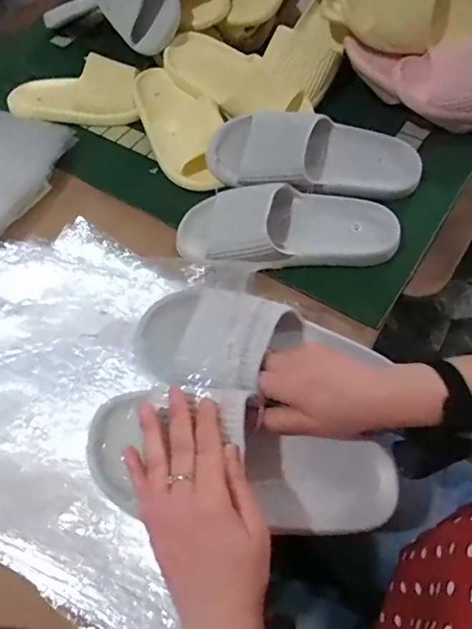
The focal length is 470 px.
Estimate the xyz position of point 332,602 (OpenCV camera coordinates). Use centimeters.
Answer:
(11.5, 34.6, 56.2)

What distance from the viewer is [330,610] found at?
1.809ft

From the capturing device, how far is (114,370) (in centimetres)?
49.1

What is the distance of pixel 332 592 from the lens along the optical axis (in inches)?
22.65

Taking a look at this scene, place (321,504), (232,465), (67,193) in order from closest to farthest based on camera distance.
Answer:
1. (232,465)
2. (321,504)
3. (67,193)

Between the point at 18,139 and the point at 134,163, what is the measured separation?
0.620 feet

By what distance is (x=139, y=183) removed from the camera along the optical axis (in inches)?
28.02

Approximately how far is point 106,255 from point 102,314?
0.345ft

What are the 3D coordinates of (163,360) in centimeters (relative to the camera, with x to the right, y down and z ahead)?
(-6.7, 4.2, 43.0)

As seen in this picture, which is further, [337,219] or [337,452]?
[337,219]

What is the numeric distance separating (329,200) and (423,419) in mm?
325

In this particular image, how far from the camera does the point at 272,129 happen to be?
24.10 inches

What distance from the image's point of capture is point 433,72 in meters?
0.713

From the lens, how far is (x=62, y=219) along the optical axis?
70.4cm

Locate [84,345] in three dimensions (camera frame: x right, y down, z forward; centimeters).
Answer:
(-16.8, 3.4, 51.7)

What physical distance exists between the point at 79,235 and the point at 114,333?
0.561 feet

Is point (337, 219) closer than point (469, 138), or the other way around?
point (337, 219)

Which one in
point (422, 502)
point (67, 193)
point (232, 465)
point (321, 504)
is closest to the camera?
point (232, 465)

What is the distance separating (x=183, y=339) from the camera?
0.432 m

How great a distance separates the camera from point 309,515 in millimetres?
401

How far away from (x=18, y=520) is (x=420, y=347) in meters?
0.869

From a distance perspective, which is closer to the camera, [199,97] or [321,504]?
[321,504]

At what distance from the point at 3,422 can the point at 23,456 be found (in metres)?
0.046
